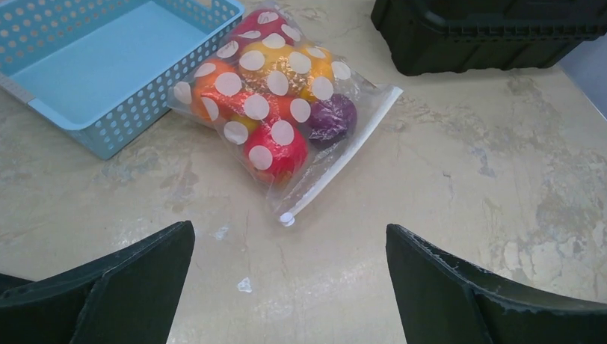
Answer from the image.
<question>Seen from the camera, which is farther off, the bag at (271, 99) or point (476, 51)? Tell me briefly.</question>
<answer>Point (476, 51), it's more distant.</answer>
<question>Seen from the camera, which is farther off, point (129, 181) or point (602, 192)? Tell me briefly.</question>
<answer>Point (602, 192), it's more distant.</answer>
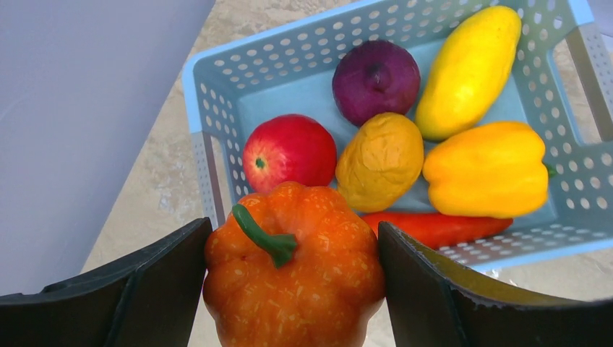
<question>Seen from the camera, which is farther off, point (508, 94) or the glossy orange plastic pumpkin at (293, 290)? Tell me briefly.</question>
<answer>Point (508, 94), it's more distant.</answer>
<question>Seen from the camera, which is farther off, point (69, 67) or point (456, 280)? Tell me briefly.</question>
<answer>Point (69, 67), it's more distant.</answer>
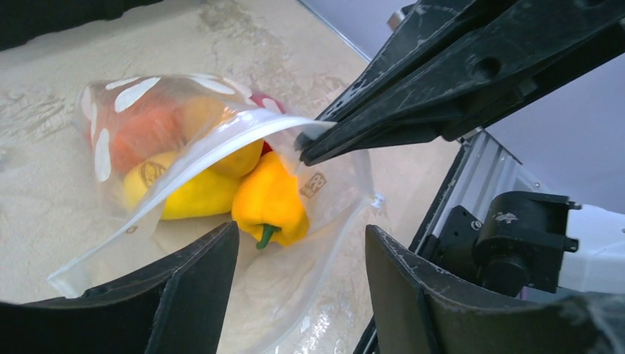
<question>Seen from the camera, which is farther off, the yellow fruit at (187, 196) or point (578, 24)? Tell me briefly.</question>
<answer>The yellow fruit at (187, 196), it's more distant.</answer>
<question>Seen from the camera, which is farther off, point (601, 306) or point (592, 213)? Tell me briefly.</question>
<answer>Point (592, 213), it's more distant.</answer>
